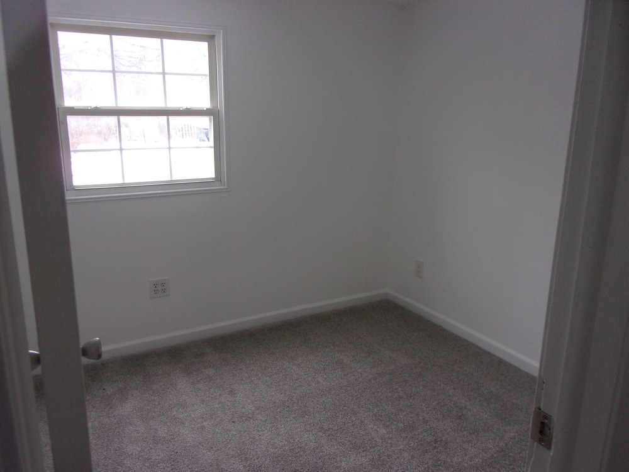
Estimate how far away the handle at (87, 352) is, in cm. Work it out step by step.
Endpoints: (29, 359), (102, 348)
Real size: about 15.6 cm
Apparent size = sqrt((102 - 29)^2 + (359 - 348)^2) = 74 px
Focal length: about 510 px
Depth = focal length * real size / apparent size = 510 * 15.6 / 74 = 107.5 cm
